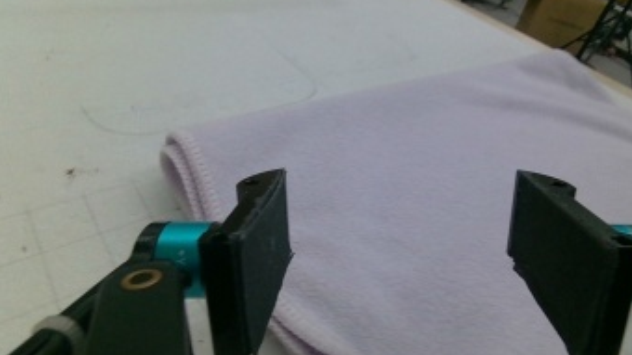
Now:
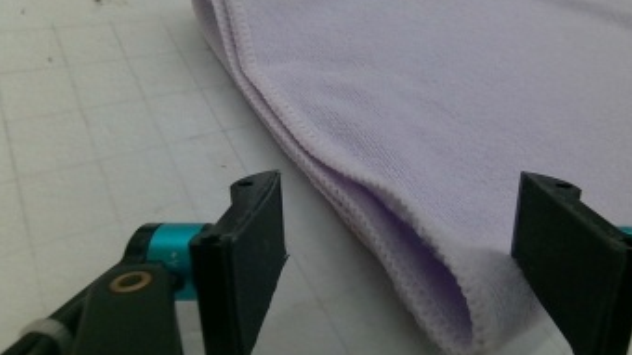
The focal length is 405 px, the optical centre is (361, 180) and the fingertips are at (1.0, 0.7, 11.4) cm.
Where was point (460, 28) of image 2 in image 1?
[415, 148]
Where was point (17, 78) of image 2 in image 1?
out of view
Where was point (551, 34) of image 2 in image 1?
[499, 138]
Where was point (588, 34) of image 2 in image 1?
[532, 131]
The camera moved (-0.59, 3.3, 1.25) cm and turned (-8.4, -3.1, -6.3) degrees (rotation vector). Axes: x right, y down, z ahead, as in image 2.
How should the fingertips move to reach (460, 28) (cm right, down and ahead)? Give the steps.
In image 1: (415, 148)
Lens distortion: small
With the camera's turn undone = (415, 148) rotated by (8.4, 3.1, 6.3) degrees = (446, 94)
Parallax in y = 94 − 28 = 66 px
Pixels from centre = 94 − 180 = -86 px
Depth = (focal length × move down − pixels from centre × move ahead) ÷ parallax = (405 × 3.3 − (-86) × 1.25) ÷ 66 = (1336.5 − (-107.5)) ÷ 66 = 1444 ÷ 66 = 21.9 cm
Right of the camera = (x − centre x) × depth ÷ focal length = (460 − 361) × 21.9 ÷ 405 = 5.4 cm
Down from the camera = (y − centre y) × depth ÷ focal length = (28 − 180) × 21.9 ÷ 405 = -8.2 cm
Offset = (right, down, depth) − fingertips = (5.4, -8.2, 21.9) − (1.0, 0.7, 11.4) = (4.4, -8.9, 10.5) cm
Would closing now pinch that exact spot? no
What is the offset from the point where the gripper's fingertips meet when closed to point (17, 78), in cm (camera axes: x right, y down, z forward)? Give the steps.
In image 1: out of view, so can't triangulate
Depth ≈ 13.5 cm
Right of the camera = (x − centre x) × depth ÷ focal length = (17 − 361) × 13.5 ÷ 405 = -11.5 cm
Down from the camera = (y − centre y) × depth ÷ focal length = (78 − 180) × 13.5 ÷ 405 = -3.4 cm
Offset = (right, down, depth) − fingertips = (-11.5, -3.4, 13.5) − (1.0, 0.7, 11.4) = (-12.5, -4.1, 2.1) cm
Would closing now pinch that exact spot? no
